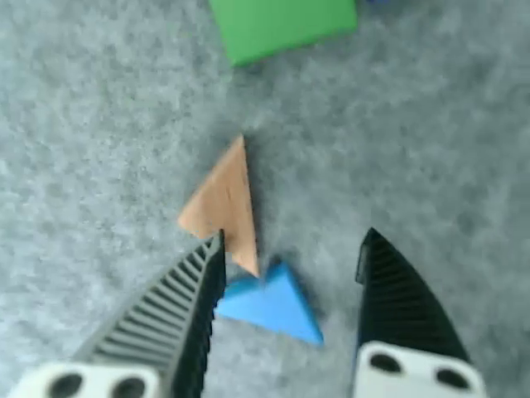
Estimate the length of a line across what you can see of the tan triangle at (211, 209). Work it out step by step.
Real span ≈ 2.3 cm
Edge pixels: (180, 213), (252, 205)
Apparent span = sqrt((252 - 180)^2 + (213 - 205)^2) = 72 px
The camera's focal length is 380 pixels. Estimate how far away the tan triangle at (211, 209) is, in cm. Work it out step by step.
Distance = focal length * real span / apparent span = 380 * 2.3 / 72 = 12.1 cm
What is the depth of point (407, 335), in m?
0.081
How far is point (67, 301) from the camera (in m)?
0.136
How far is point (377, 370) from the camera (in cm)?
7.1
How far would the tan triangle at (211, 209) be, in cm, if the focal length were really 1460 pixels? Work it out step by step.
Distance = focal length * real span / apparent span = 1460 * 2.3 / 72 = 46.6 cm
